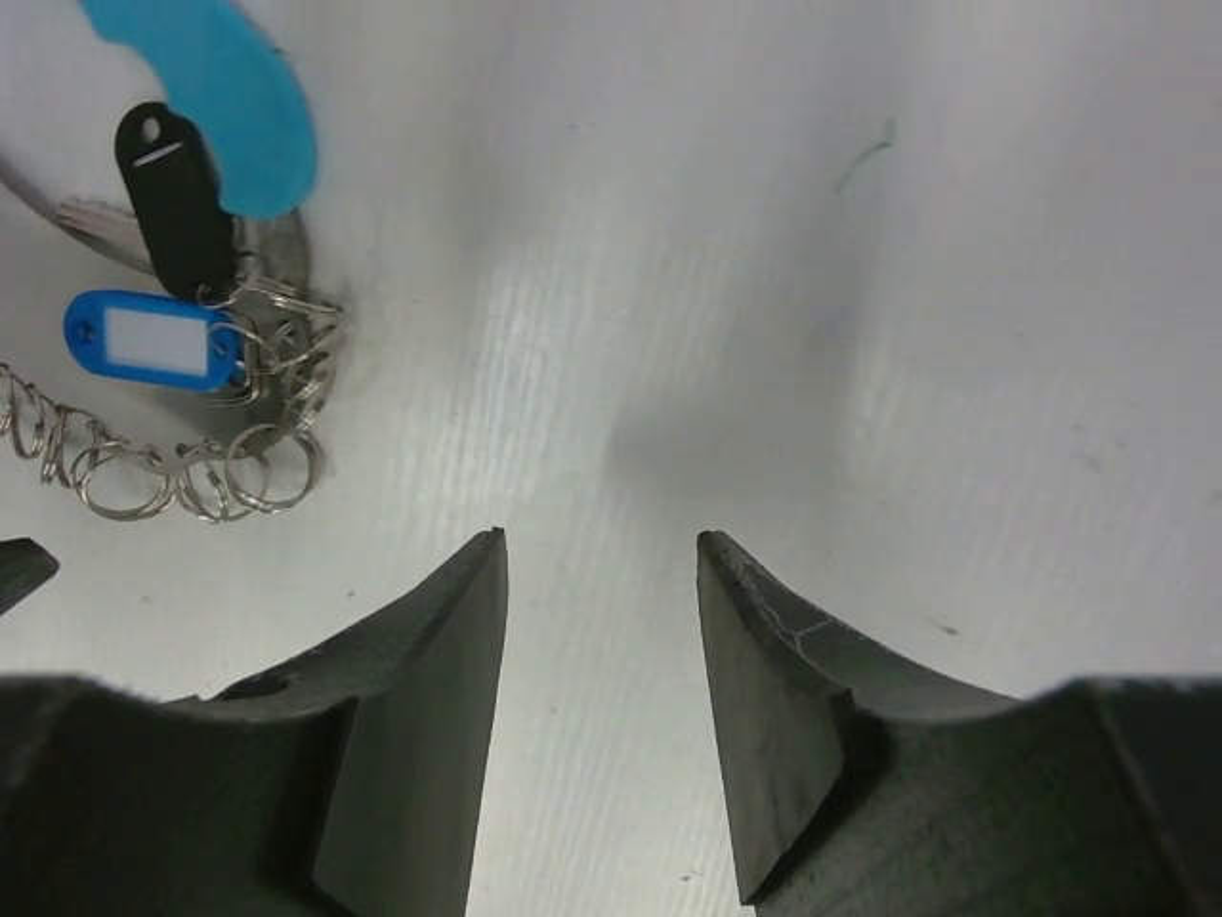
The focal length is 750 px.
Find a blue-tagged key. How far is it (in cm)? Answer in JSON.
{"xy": [125, 335], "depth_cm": 18.9}
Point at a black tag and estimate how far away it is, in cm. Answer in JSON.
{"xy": [159, 144], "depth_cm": 17.8}
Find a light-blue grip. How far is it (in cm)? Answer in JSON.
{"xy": [226, 81], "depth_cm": 17.0}
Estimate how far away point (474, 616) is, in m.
0.11
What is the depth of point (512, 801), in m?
0.22
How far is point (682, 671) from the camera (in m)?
0.20
